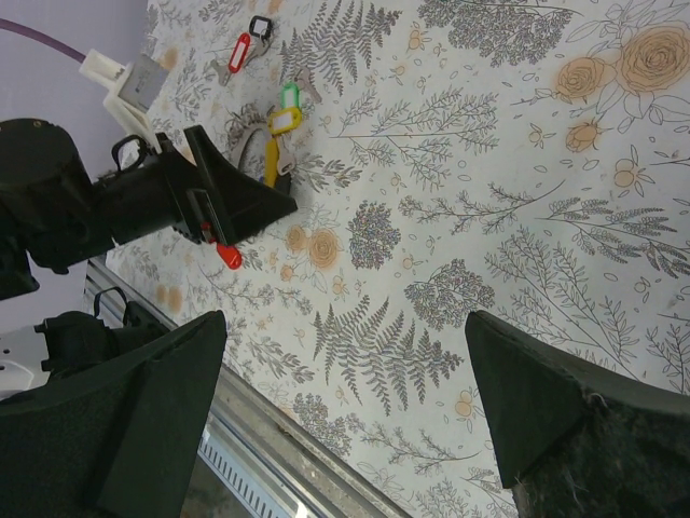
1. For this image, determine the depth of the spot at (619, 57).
10.3 inches
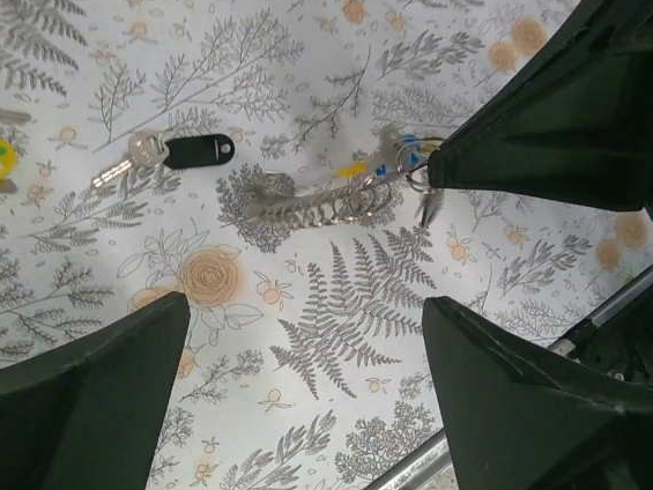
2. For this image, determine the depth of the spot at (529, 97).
6.4 inches
